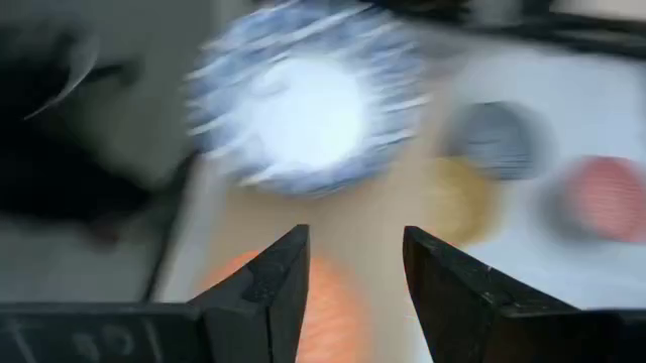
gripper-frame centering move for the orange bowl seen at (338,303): right 0.7 cm, then down 22.6 cm
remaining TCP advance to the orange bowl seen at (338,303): 23.2 cm
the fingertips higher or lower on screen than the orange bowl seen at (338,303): higher
